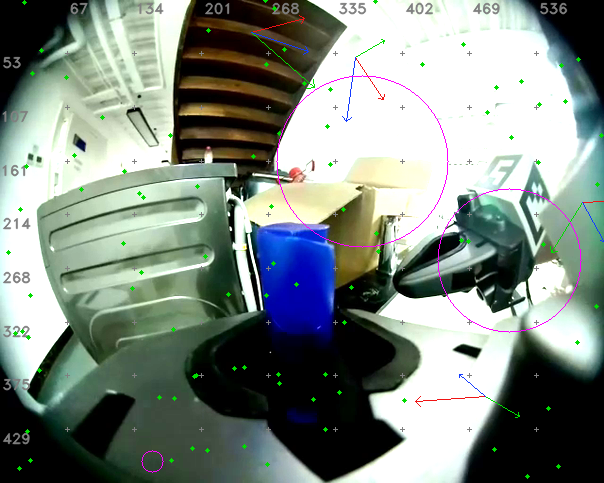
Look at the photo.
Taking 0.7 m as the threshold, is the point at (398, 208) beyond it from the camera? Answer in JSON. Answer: {"estimate": false}
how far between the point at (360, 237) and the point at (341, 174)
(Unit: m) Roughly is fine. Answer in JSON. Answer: {"estimate_m": 1.02}
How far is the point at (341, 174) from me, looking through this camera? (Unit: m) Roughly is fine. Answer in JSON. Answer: {"estimate_m": 1.21}
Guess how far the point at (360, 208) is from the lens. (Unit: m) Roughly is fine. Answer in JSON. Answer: {"estimate_m": 0.36}
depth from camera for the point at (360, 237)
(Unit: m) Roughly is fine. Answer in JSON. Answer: {"estimate_m": 0.39}
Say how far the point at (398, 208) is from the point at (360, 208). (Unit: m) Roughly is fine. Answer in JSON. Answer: {"estimate_m": 0.17}
